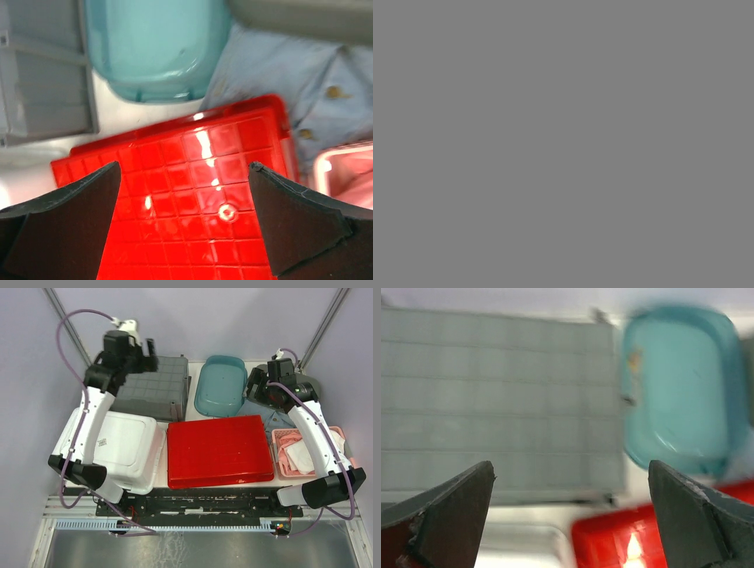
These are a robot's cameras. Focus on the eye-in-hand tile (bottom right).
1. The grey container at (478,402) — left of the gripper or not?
yes
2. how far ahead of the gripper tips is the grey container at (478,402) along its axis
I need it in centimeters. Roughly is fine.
roughly 17 centimeters
